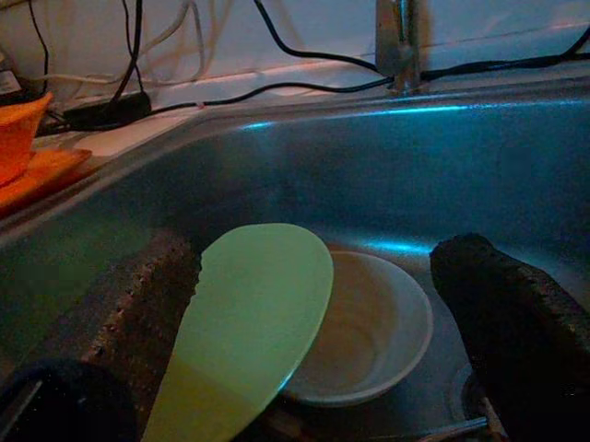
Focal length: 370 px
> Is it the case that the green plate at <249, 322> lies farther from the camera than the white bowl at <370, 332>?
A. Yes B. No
B. No
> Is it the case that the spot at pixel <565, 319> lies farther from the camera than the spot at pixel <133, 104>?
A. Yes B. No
B. No
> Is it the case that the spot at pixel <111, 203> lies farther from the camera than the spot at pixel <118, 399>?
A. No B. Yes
B. Yes
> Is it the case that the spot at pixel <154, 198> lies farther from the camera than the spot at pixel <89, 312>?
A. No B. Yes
B. Yes
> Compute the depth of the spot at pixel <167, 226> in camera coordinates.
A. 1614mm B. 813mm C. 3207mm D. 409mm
D. 409mm
